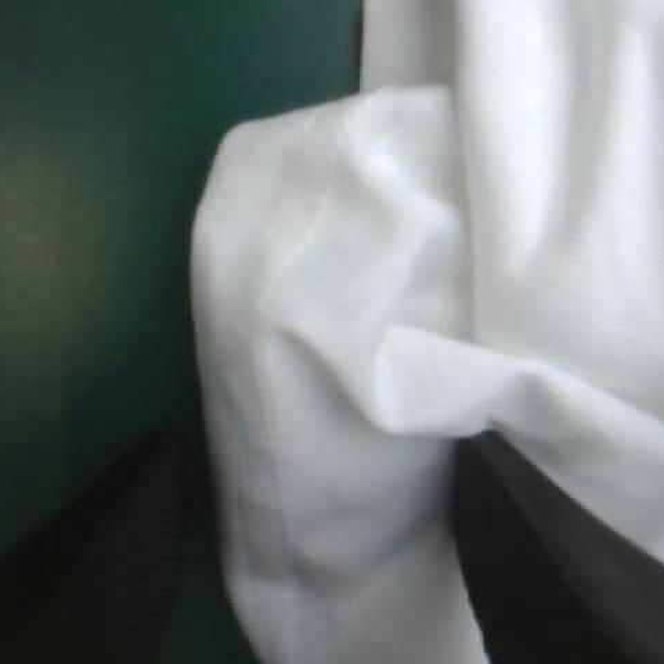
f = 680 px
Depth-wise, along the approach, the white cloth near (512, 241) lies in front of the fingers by 0.010 m.
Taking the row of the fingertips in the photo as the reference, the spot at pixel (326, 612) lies below it.
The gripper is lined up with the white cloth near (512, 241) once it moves 0.031 m to the right and 0.040 m up.
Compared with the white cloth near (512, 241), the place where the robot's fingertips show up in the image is lower.
